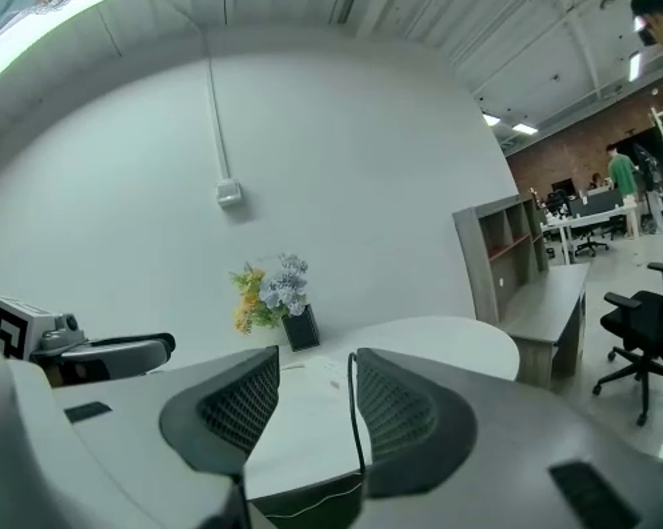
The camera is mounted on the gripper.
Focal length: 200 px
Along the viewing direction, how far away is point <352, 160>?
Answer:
32.7 inches.
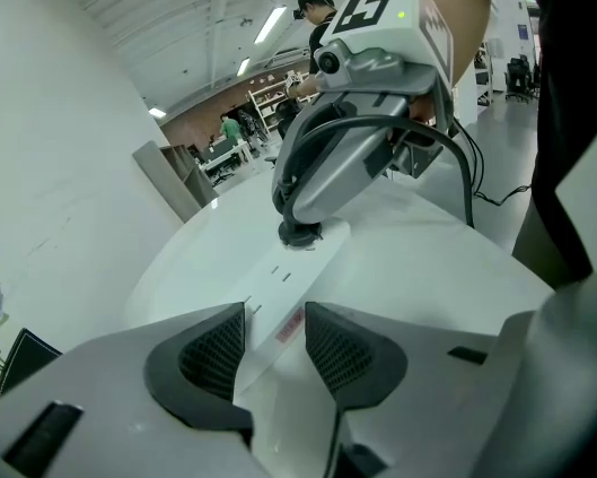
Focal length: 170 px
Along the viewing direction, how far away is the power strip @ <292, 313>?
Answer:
4.7 inches.
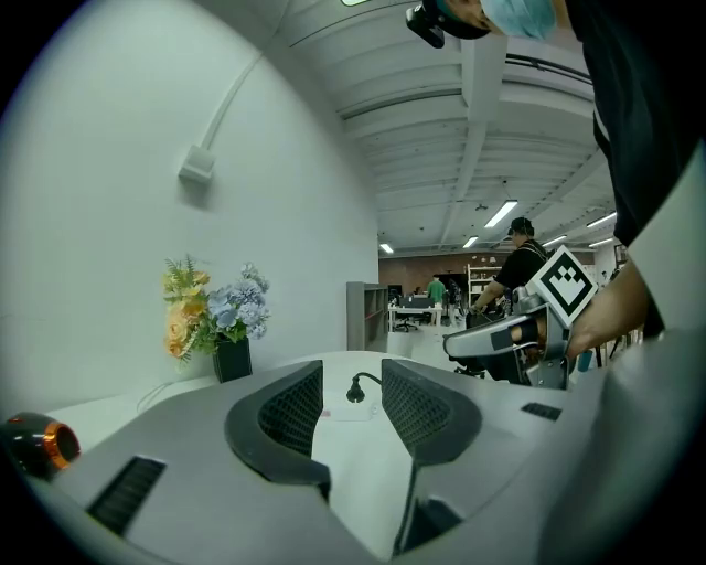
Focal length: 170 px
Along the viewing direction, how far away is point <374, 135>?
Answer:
59.6 inches.
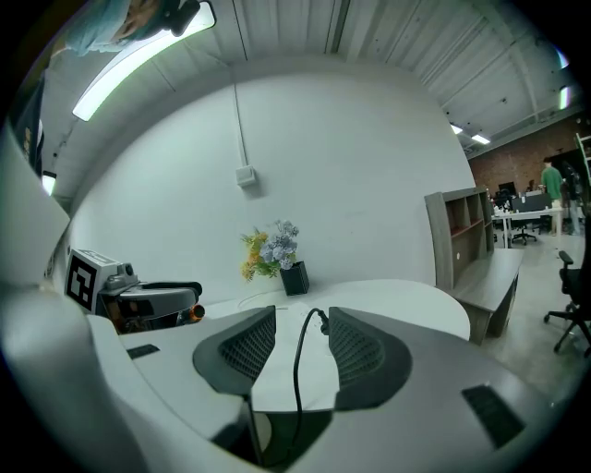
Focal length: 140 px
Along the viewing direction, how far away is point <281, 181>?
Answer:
26.5 inches.
